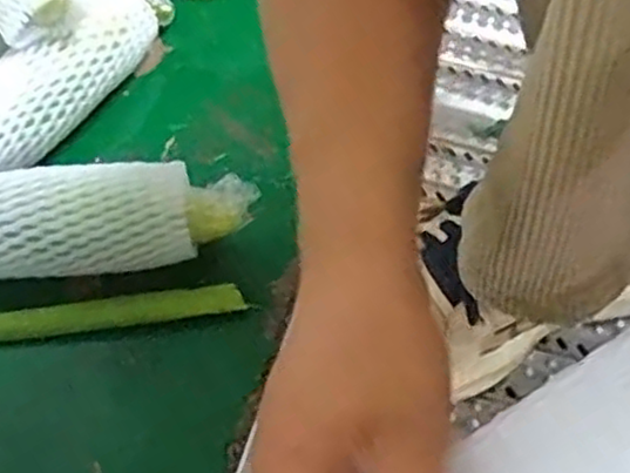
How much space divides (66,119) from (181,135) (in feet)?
0.282

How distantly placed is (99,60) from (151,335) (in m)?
0.212

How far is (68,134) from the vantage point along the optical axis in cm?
56.9

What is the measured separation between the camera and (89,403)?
46.3 cm

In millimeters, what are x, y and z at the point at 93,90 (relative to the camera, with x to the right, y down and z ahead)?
(-160, -105, 568)

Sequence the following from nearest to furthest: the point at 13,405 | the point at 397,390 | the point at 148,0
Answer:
the point at 397,390 → the point at 13,405 → the point at 148,0

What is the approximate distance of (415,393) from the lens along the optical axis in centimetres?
26.5

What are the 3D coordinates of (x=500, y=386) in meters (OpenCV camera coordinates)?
(0.114, 0.094, 0.496)

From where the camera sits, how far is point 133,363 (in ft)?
1.574

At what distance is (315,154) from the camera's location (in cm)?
29.1

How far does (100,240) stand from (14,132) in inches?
4.41

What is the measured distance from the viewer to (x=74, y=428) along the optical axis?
45.4cm

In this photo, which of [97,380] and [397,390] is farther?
[97,380]

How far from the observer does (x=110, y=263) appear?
18.91 inches

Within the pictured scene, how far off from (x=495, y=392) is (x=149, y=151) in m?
0.296

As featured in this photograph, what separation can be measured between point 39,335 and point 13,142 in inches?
5.21

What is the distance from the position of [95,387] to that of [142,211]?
11.0 centimetres

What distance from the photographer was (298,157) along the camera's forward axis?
0.296 metres

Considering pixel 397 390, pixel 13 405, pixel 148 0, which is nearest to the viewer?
pixel 397 390

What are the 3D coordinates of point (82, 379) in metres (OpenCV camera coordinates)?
(-0.141, 0.086, 0.469)

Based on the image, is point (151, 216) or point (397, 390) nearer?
point (397, 390)

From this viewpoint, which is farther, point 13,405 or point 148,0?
point 148,0

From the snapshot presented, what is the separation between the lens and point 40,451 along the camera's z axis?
1.452 feet
